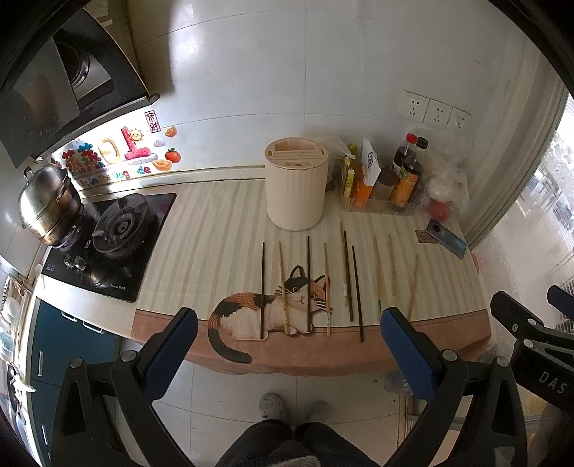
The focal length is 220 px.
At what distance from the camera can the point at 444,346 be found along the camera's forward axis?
0.39 m

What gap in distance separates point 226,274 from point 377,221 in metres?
0.41

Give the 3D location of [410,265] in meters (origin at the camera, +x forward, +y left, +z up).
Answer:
(0.507, -0.288, -0.056)

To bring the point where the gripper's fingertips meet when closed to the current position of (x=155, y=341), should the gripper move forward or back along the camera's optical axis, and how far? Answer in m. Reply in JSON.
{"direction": "back", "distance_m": 0.054}

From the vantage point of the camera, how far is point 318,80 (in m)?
0.40

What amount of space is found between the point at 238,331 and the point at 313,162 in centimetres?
36.4

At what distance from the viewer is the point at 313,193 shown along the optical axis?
1.484 ft

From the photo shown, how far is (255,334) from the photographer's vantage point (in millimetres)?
403

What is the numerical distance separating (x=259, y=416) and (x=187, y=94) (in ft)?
4.21

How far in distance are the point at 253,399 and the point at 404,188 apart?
3.587 feet

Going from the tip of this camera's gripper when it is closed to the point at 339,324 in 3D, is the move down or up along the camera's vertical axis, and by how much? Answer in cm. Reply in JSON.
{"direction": "down", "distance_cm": 13.2}

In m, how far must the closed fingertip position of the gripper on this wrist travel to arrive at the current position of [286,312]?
0.32

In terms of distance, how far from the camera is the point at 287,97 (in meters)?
0.44

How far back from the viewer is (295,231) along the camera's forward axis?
1.782ft

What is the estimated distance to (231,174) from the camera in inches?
24.43

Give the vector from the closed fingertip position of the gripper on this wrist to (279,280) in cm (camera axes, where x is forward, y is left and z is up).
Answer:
(34.1, 3.9, -4.5)

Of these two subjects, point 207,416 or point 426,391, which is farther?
point 207,416

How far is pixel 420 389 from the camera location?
0.07 m

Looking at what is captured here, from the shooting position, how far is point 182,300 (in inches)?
16.99

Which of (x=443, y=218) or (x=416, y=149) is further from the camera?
(x=443, y=218)

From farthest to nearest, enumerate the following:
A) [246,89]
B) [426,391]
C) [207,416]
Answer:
[207,416]
[246,89]
[426,391]

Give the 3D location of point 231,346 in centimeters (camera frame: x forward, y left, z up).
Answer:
(38.6, 13.1, -20.4)

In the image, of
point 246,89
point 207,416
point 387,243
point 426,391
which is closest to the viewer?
point 426,391

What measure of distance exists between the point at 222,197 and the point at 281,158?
26.4cm

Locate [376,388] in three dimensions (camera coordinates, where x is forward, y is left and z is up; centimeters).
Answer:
(90.7, -41.0, -75.2)

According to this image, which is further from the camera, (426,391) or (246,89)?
(246,89)

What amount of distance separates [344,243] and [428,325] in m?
0.29
